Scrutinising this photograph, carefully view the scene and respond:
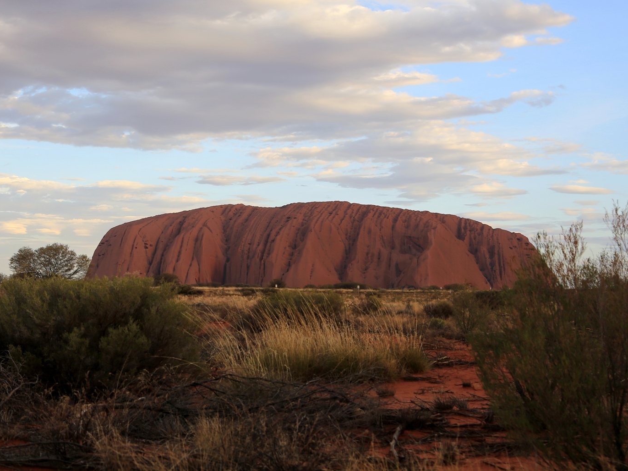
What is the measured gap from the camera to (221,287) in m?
53.0

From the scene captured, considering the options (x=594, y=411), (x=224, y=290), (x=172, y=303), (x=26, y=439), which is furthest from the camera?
(x=224, y=290)

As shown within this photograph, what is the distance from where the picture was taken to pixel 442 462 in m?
3.10

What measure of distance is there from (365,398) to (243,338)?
14.5ft

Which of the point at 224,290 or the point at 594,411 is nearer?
the point at 594,411

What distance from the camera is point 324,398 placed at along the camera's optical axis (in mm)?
4374

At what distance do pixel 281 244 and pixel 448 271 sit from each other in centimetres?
2123

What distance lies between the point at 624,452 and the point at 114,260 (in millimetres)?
75270

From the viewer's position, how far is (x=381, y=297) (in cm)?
2462

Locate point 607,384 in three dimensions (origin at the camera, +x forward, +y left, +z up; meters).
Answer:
(3.02, -1.66, -0.85)

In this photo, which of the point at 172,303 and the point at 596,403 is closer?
the point at 596,403

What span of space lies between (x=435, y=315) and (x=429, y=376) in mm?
9392

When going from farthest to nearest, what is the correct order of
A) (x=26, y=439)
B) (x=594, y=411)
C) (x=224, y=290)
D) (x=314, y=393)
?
1. (x=224, y=290)
2. (x=314, y=393)
3. (x=26, y=439)
4. (x=594, y=411)

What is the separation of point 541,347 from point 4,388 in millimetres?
4340

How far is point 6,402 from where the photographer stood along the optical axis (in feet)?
14.2

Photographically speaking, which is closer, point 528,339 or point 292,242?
point 528,339

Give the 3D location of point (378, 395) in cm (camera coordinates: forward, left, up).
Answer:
(555, -67, -168)

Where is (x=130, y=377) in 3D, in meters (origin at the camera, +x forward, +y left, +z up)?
(4.97, 1.75, -1.35)

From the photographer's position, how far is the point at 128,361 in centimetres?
512

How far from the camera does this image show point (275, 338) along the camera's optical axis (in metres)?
6.97

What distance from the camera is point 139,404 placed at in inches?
159

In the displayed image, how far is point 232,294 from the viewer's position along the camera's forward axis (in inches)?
1144

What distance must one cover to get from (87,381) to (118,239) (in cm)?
7518
